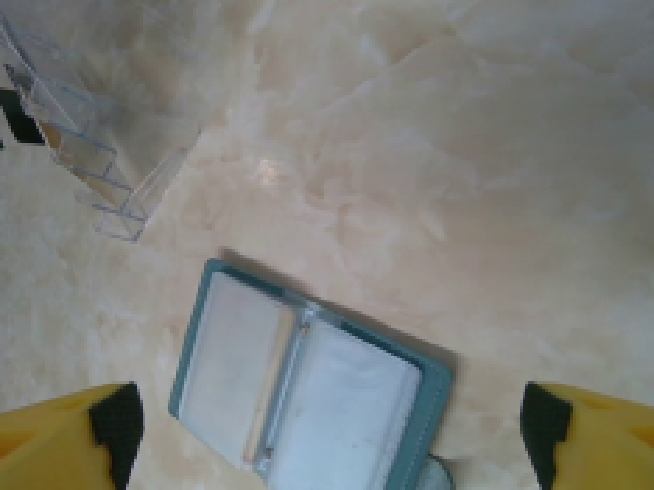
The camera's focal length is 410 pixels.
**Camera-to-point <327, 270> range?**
21.4 cm.

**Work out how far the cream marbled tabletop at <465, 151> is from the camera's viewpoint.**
17.8 cm.

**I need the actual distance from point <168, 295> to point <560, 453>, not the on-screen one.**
25.9 cm.

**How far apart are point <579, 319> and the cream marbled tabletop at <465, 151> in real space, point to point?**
8.2 cm.

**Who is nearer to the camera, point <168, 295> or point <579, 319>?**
Point <579, 319>.

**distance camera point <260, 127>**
24.8 cm.

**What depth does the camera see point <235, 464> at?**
22.0 cm.

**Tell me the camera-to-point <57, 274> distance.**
37.8 cm.

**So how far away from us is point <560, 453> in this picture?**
7.8 cm.

